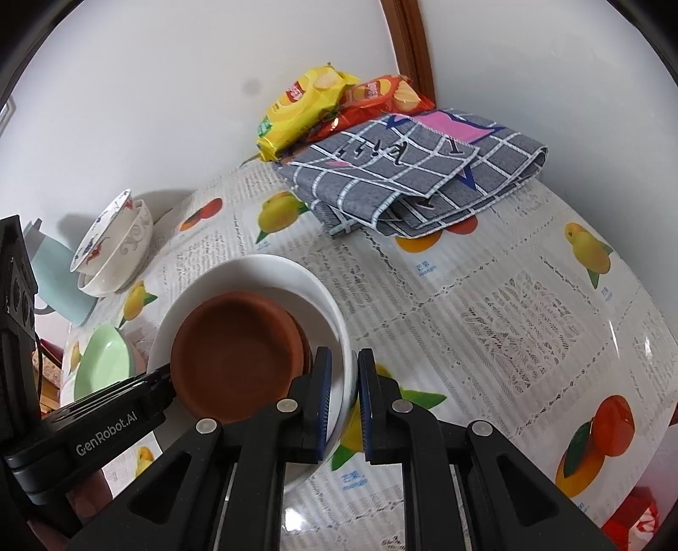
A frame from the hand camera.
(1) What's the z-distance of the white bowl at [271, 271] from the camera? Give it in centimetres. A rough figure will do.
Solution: 14
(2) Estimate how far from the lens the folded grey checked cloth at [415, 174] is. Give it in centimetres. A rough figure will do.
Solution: 23
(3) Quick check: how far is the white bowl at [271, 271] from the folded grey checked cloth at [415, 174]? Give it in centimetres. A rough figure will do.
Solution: 18
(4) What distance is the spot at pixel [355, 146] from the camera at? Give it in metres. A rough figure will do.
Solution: 0.27
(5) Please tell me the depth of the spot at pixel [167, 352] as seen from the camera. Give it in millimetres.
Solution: 131
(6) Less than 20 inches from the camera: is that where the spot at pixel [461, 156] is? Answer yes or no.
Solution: Yes.
